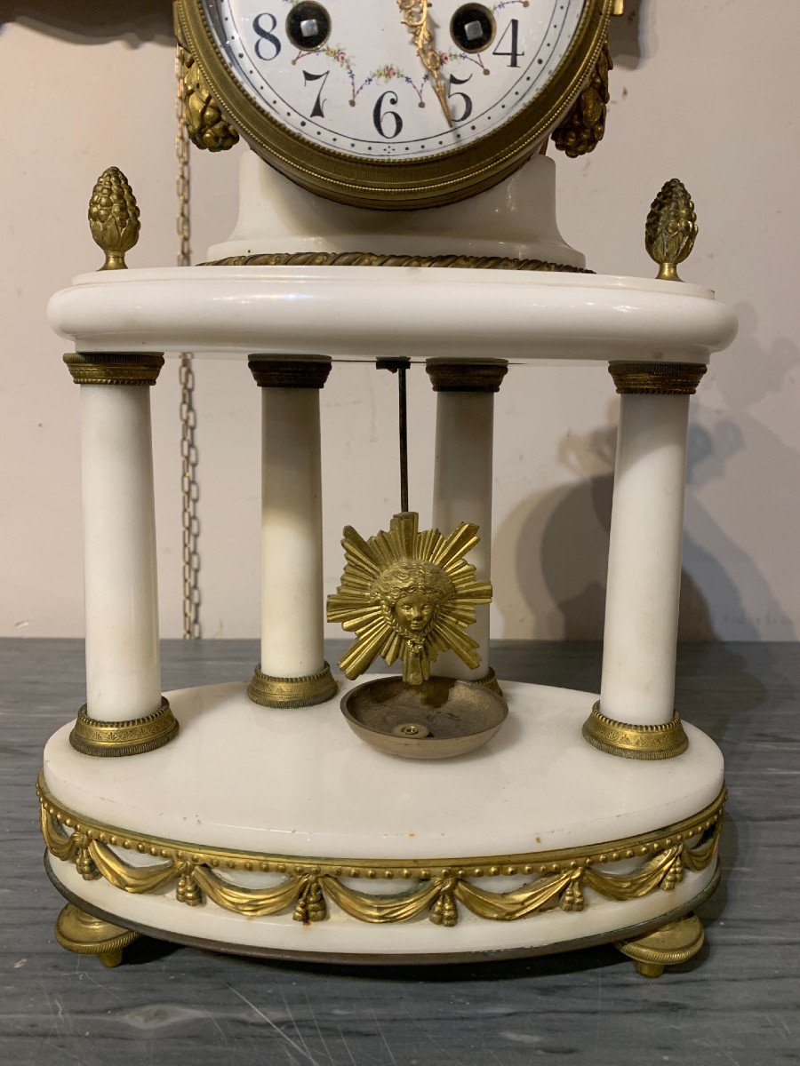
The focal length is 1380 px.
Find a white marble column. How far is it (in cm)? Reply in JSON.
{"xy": [119, 559], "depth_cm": 42.9}
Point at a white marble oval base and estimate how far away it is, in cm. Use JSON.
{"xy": [380, 815], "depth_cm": 40.2}
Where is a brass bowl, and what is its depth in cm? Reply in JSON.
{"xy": [423, 715], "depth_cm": 46.0}
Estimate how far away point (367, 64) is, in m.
0.395
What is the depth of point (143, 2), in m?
0.648
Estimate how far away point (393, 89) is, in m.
0.396
